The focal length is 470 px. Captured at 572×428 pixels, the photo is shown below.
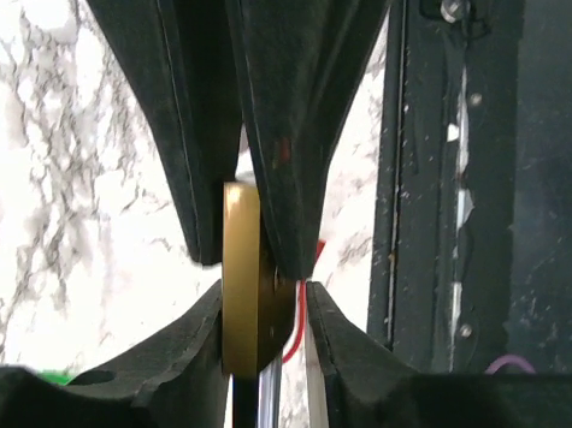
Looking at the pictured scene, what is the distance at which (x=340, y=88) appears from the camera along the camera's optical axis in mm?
100

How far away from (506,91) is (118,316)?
1.497 feet

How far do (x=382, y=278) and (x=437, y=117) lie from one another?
0.580ft

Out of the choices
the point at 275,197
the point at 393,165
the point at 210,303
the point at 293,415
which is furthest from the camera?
the point at 393,165

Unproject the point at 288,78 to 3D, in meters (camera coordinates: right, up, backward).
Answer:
(0.000, 0.022, -0.078)

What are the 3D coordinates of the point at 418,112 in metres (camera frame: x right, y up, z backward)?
(0.137, 0.105, -0.489)

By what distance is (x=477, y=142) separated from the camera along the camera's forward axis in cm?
49.2

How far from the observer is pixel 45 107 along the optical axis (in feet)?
1.479

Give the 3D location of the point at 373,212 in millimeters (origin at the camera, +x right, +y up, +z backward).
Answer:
(89, 1, -478)

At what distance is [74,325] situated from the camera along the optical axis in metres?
0.441

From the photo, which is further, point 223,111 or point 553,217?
point 553,217

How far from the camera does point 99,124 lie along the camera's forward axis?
45.5cm

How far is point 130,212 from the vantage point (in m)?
0.453

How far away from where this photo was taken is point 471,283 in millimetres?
482

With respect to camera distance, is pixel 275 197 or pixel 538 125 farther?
pixel 538 125

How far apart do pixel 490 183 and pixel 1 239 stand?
0.485 m

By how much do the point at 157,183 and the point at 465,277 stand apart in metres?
0.325

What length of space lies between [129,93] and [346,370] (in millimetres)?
438

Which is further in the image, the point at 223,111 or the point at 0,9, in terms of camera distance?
the point at 0,9

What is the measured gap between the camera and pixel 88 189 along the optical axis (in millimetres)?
450

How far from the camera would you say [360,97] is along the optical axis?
1.582 ft

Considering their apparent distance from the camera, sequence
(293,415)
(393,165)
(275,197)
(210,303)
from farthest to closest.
(393,165) → (293,415) → (210,303) → (275,197)

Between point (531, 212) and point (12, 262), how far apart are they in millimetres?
521
